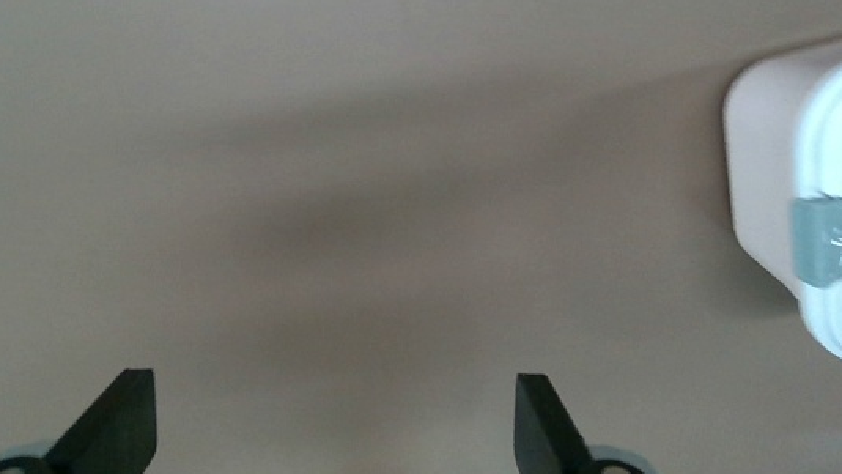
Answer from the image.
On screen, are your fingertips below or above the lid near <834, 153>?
In the picture, the fingertips are below the lid near <834, 153>.

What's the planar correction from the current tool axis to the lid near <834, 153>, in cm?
The alignment correction needed for the lid near <834, 153> in the gripper's own frame is 31.7 cm right and 4.3 cm up.

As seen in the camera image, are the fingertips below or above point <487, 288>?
In the camera image, the fingertips are below point <487, 288>.

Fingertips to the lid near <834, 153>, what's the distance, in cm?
The fingertips are 40.3 cm from the lid near <834, 153>.

